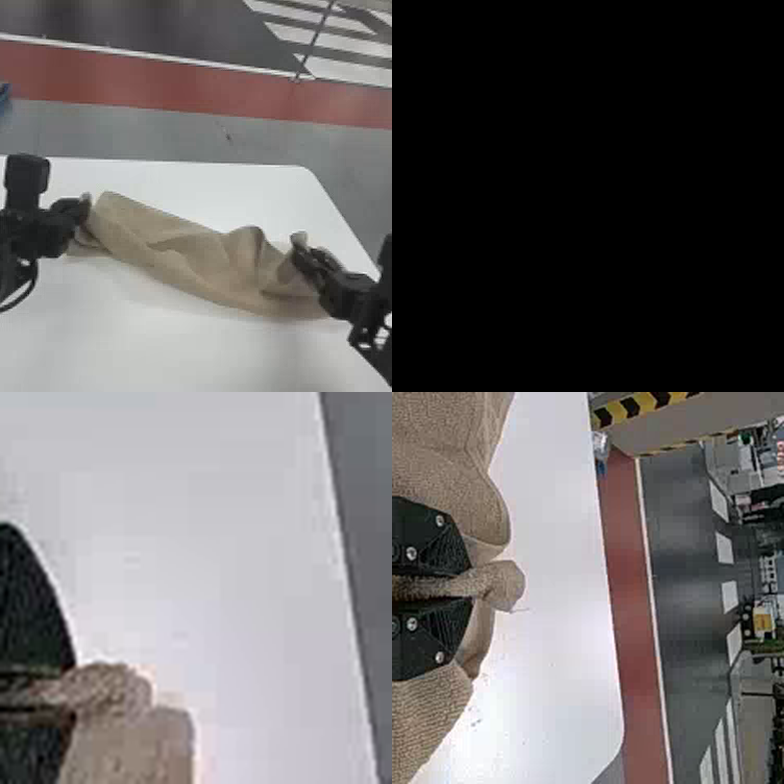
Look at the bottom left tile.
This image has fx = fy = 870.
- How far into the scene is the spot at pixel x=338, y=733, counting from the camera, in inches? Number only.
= 15.3
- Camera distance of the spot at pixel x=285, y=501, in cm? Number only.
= 36.1
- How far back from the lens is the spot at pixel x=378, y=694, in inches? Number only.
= 77.6
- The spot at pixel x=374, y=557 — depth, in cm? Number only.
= 193.6
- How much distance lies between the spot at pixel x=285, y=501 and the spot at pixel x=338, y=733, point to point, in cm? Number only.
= 10.9
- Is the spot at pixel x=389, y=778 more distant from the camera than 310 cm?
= nope
